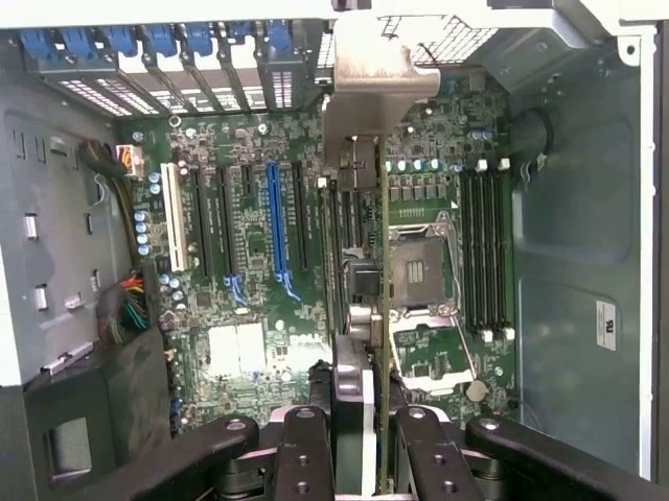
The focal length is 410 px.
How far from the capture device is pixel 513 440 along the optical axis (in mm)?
92

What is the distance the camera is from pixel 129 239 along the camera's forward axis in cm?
33.2

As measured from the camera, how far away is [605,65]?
9.00 inches

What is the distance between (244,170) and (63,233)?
13.6 cm

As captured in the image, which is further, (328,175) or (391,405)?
(328,175)

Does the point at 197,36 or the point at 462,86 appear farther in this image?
the point at 462,86

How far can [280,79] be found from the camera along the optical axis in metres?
0.26

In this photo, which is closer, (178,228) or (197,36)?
(197,36)

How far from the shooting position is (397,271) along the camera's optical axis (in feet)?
1.17

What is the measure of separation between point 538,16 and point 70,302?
1.024 ft

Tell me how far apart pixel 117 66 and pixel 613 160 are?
286mm

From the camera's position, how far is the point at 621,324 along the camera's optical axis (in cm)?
24.2

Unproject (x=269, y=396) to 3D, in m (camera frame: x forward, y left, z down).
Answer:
(0.357, 0.056, 0.123)

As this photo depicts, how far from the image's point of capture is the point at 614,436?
0.25 metres

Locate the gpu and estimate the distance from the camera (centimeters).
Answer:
[362, 166], 12.9 centimeters

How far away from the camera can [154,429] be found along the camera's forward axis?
11.51 inches

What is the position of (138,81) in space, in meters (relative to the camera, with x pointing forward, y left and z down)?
(0.248, 0.119, -0.106)

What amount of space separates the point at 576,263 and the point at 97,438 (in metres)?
0.32

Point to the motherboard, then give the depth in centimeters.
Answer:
(251, 344), 34.5 centimeters
